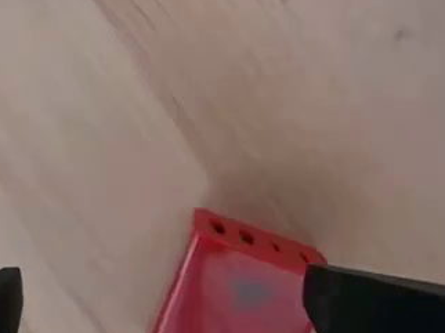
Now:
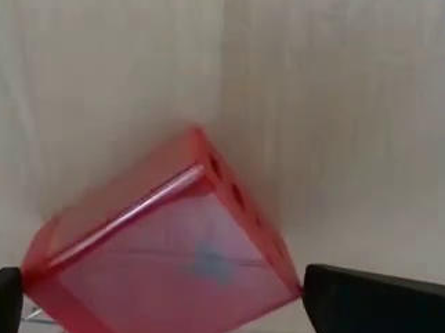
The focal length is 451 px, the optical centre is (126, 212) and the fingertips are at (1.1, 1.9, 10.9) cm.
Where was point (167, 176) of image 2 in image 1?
[187, 249]
